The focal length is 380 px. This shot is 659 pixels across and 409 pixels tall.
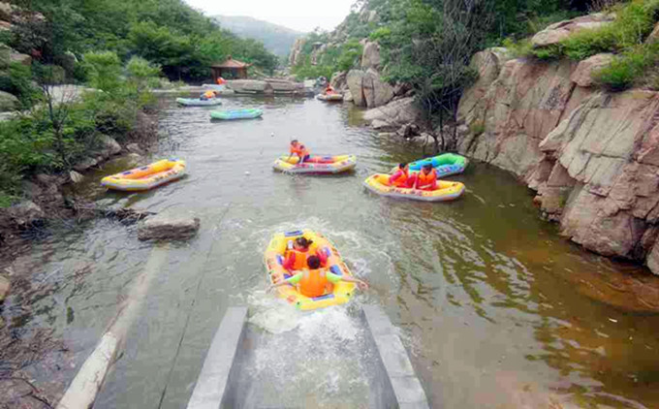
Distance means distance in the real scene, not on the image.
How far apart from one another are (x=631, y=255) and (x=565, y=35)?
7115 millimetres

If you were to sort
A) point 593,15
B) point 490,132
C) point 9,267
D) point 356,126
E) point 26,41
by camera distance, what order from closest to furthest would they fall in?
point 9,267 → point 26,41 → point 593,15 → point 490,132 → point 356,126

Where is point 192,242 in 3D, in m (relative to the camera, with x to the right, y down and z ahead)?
(-3.17, 0.89, 8.80)

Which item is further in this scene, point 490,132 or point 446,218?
point 490,132

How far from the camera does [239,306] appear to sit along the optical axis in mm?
6281

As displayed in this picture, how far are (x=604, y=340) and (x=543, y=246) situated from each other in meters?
2.98

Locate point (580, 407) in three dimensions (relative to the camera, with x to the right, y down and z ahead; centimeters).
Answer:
(311, 251, 471)

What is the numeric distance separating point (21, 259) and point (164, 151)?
356 inches

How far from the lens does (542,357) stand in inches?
218

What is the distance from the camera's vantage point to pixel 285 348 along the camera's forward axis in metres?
5.56

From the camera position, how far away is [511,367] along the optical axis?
17.5 ft

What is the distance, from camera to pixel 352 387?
16.2ft

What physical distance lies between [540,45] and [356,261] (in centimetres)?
944

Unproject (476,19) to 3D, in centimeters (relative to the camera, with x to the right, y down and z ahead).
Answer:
(621, -780, 1609)

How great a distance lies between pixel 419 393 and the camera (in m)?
4.00

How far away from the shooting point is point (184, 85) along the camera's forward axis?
37.1 meters

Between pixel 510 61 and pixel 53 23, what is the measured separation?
1375cm

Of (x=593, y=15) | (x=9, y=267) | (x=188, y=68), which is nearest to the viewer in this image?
(x=9, y=267)

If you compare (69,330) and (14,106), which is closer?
(69,330)

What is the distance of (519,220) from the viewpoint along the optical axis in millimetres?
9812

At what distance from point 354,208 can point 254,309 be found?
5027mm

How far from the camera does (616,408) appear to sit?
4.70 m

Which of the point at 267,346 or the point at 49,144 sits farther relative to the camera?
the point at 49,144
